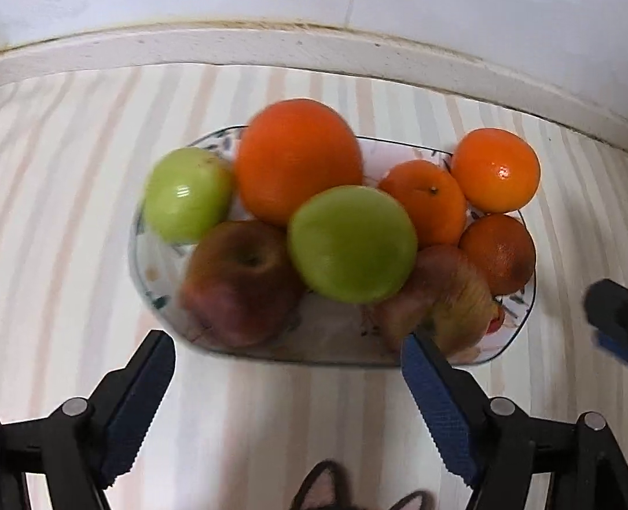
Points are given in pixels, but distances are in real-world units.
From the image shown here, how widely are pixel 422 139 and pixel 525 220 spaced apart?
0.12 metres

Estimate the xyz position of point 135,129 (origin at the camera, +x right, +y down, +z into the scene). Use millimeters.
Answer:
(-150, -106, 260)

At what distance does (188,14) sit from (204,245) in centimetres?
24.0

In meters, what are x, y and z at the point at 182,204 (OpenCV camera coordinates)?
(-0.069, -0.026, 0.176)

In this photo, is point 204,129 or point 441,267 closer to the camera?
point 441,267

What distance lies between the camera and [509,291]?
8.03 inches

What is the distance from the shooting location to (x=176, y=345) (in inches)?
8.03

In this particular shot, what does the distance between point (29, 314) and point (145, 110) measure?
19.8 centimetres

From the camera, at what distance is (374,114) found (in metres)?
0.30

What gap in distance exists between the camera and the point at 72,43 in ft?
0.81

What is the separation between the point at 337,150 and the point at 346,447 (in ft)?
0.57

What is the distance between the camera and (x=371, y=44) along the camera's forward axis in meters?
0.28

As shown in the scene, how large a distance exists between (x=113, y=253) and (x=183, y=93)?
160 millimetres

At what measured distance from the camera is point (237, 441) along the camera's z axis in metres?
0.19

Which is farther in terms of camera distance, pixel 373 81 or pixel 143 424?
pixel 373 81

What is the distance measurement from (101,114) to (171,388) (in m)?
0.25

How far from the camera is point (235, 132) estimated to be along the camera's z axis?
23.8cm

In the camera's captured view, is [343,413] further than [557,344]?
No

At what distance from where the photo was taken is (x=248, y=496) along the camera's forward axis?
0.17 meters

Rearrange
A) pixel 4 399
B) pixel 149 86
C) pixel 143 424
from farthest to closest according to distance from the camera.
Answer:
1. pixel 149 86
2. pixel 4 399
3. pixel 143 424

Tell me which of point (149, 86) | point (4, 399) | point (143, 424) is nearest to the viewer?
point (143, 424)

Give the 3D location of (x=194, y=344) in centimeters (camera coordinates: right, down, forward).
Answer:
(-6.4, 4.9, 18.0)

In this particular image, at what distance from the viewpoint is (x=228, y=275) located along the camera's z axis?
0.513 ft
